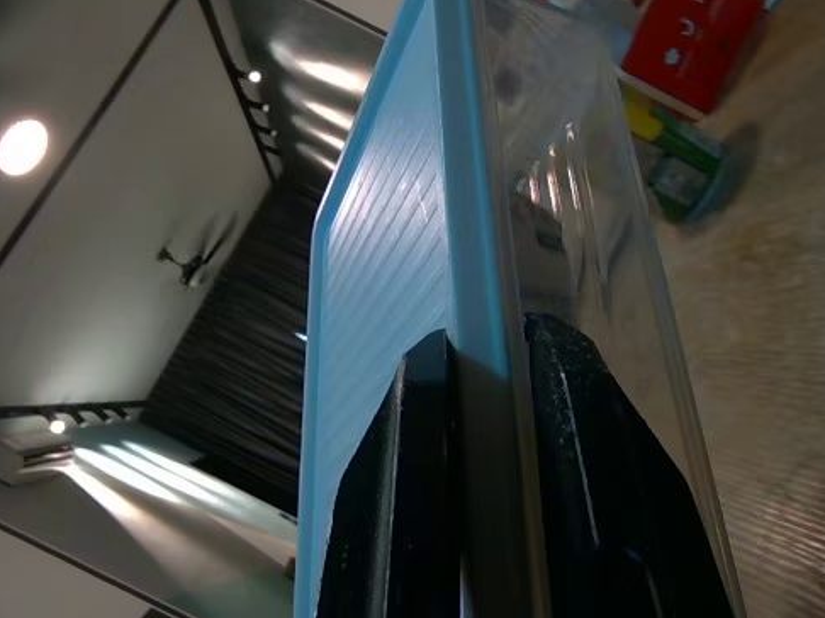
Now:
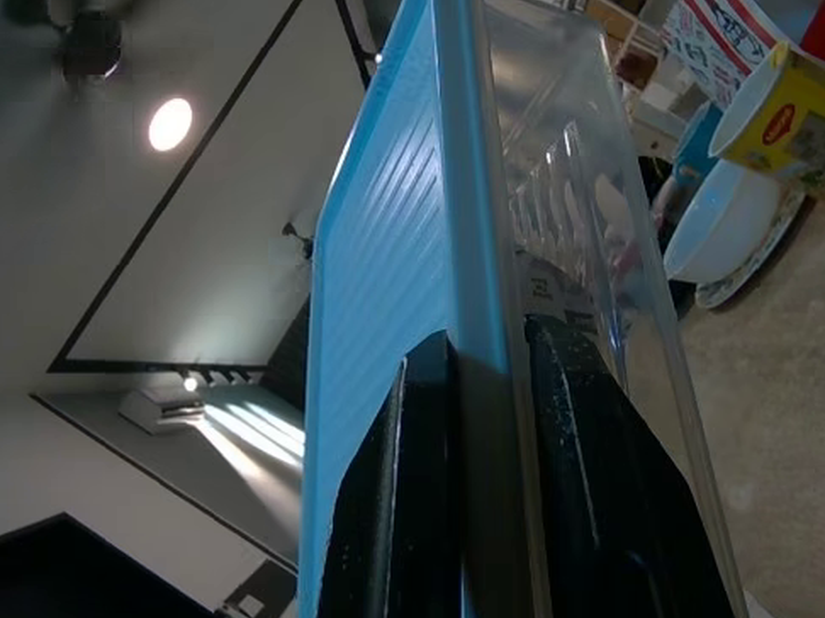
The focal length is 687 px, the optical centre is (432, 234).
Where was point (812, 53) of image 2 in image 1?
[632, 74]
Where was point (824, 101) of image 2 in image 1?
[638, 119]
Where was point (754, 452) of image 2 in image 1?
hidden
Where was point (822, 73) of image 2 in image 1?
[633, 95]
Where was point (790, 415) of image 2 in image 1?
hidden
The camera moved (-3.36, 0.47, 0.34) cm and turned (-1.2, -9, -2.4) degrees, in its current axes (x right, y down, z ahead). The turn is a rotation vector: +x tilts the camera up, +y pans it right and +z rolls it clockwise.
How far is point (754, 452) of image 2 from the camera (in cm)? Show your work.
In image 1: hidden, so can't triangulate
Estimated depth ≈ 43.0 cm
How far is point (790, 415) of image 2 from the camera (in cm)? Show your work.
In image 1: hidden, so can't triangulate
Estimated depth ≈ 41.0 cm
